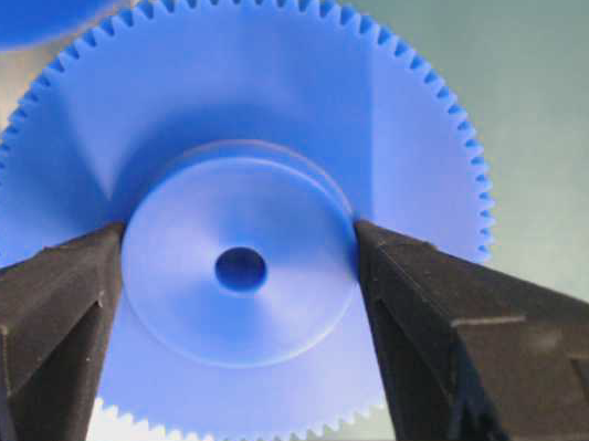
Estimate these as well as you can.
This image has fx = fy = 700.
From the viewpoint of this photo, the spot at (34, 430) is 0.118 meters away.
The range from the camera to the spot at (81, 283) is 0.127 meters.
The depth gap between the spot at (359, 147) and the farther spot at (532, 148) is 0.133 meters.
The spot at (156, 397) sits 0.179 meters from the camera.
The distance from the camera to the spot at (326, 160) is 0.162 meters.
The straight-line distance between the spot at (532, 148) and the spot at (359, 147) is 0.157 meters.
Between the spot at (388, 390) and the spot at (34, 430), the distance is 0.066 meters.
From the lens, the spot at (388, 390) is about 0.139 meters away.
